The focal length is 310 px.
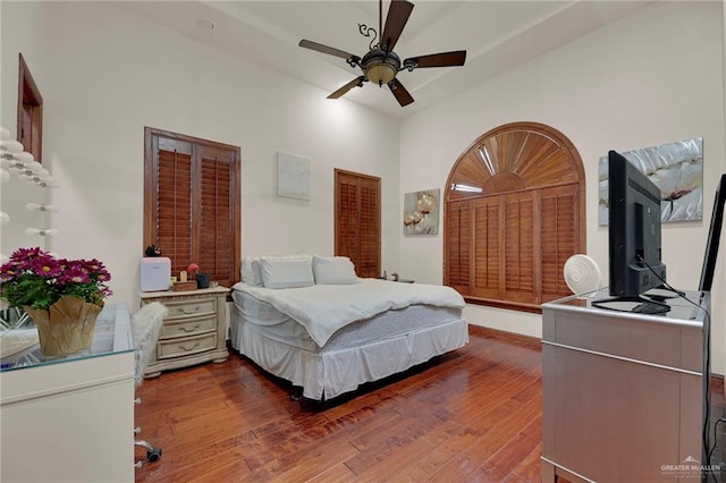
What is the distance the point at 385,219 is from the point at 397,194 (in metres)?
0.55

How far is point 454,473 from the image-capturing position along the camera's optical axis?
159 cm

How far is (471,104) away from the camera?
15.0ft

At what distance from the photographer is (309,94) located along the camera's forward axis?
4441 millimetres

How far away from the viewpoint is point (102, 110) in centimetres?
299

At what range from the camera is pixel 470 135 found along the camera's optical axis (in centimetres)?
459

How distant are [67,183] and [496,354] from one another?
15.0 feet

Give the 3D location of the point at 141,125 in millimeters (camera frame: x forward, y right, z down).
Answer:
(3182, -2292, -1202)

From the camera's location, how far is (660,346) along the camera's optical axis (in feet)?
3.76

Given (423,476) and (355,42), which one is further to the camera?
(355,42)

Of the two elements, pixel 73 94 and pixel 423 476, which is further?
pixel 73 94

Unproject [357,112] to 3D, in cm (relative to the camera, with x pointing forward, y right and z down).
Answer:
(504, -8, -211)

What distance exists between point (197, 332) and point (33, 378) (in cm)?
219

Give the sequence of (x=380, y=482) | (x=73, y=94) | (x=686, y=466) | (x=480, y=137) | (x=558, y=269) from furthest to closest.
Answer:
(x=480, y=137) → (x=558, y=269) → (x=73, y=94) → (x=380, y=482) → (x=686, y=466)

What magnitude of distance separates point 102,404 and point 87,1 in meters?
3.82

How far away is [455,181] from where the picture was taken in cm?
477

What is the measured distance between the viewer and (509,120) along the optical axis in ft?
13.5

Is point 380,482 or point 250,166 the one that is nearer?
point 380,482

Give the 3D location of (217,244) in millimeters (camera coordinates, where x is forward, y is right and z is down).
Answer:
(3621, -1714, 33)

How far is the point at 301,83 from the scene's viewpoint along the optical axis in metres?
4.36

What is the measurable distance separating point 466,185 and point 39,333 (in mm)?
4588

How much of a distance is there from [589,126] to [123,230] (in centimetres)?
510

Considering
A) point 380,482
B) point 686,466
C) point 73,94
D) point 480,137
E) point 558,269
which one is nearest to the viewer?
point 686,466
